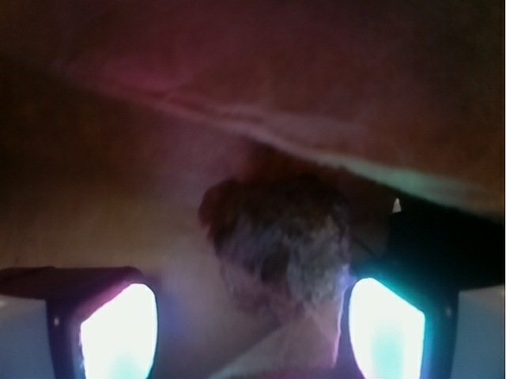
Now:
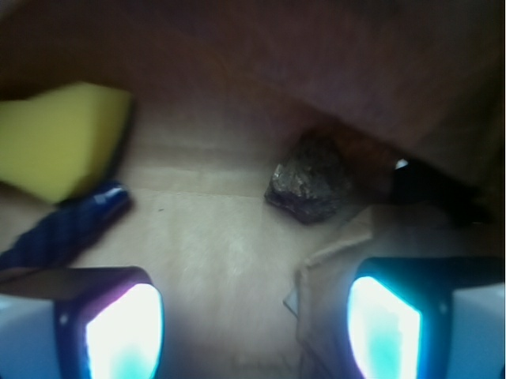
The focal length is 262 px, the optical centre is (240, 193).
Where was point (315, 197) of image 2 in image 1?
moved
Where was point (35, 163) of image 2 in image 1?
out of view
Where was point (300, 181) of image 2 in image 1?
moved
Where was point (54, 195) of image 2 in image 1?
out of view
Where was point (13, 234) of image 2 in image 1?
out of view
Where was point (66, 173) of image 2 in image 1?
out of view
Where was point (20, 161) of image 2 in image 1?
out of view
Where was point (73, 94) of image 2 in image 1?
out of view
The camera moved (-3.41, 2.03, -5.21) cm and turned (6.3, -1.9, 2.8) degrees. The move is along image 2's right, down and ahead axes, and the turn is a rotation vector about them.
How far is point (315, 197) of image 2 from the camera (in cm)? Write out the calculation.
In image 1: it moved, so can't triangulate
Depth ~ 10.3 cm
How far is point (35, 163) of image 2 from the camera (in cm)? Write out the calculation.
In image 1: out of view, so can't triangulate
Depth ~ 8.6 cm
